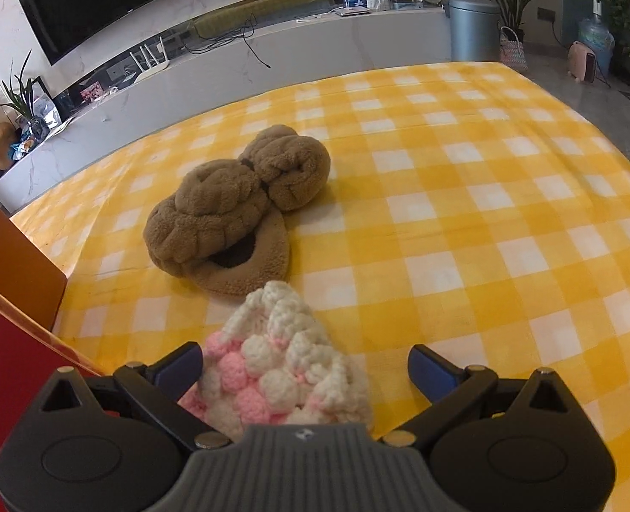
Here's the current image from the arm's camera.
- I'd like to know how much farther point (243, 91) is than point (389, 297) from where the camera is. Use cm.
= 121.0
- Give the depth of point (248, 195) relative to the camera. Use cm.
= 19.8
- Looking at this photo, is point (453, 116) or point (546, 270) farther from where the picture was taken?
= point (453, 116)
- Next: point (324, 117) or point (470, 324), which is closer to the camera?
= point (470, 324)
